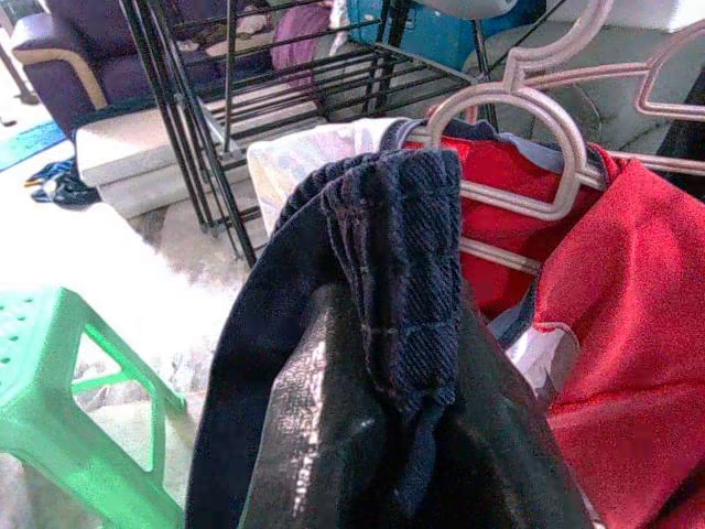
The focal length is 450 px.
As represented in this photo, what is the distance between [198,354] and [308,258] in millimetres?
1010

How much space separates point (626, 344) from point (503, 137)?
0.126m

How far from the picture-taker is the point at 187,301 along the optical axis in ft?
3.752

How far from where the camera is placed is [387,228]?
5.9 cm

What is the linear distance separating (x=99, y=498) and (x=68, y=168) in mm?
1413

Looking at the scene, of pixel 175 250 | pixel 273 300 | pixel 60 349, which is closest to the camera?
pixel 273 300

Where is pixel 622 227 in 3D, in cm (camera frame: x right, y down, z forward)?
(12.8, -1.7, 21.5)

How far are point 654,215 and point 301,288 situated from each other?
0.631 feet

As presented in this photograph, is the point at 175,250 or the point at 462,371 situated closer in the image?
the point at 462,371

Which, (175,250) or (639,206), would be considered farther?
(175,250)

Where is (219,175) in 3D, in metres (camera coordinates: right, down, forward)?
(-0.215, -0.137, 0.697)

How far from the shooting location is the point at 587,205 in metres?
0.233

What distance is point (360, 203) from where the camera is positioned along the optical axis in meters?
0.061

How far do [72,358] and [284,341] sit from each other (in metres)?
0.637

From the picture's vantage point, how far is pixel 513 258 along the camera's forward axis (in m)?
0.264

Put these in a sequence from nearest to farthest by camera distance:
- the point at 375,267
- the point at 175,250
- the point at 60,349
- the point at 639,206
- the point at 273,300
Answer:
the point at 375,267 < the point at 273,300 < the point at 639,206 < the point at 60,349 < the point at 175,250

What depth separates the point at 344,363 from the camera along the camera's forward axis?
0.062 m

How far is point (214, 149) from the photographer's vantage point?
2.311 ft

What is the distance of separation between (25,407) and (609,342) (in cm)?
59.1

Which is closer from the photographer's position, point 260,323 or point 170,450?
point 260,323

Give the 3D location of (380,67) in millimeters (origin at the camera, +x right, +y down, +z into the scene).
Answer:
(56, -470, 1072)

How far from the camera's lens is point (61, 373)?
0.570 meters

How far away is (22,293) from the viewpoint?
638 mm
